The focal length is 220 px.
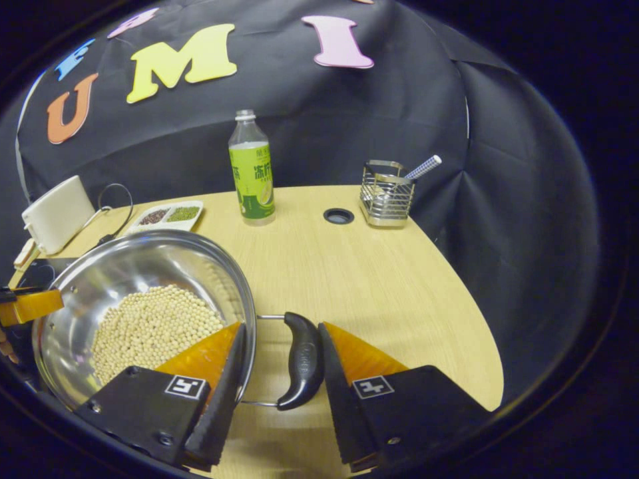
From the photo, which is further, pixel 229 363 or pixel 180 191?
pixel 180 191

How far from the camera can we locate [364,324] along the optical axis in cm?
20.6

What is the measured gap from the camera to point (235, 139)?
0.27 meters

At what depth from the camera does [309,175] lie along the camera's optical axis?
23.86 inches

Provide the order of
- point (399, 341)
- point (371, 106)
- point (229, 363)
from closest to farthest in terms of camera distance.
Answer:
1. point (229, 363)
2. point (399, 341)
3. point (371, 106)

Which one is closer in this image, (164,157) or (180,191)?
(164,157)

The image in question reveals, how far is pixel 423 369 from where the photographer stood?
2.83 inches

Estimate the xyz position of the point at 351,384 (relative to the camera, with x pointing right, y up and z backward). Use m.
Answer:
(0.017, -0.067, -0.070)

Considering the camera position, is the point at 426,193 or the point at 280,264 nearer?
the point at 280,264

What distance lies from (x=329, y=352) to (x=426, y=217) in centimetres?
77.0

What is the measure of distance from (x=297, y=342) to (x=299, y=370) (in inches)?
0.88

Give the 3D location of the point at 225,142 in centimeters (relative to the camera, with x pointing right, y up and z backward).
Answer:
(-24.2, 30.7, -49.2)

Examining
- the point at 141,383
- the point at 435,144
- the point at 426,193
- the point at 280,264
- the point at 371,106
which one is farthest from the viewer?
the point at 426,193

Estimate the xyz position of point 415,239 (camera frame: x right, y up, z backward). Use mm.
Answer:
(161, 0, -335)

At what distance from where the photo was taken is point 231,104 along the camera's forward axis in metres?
0.43

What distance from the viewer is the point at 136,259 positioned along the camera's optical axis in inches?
7.56

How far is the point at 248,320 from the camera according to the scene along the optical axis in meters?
0.13

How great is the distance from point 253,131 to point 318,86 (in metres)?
0.35

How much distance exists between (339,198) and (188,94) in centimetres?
53.1

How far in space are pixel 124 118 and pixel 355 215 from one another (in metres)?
0.74

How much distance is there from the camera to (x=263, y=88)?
0.42 meters

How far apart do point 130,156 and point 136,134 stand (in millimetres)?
87

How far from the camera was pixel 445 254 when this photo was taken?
787 mm
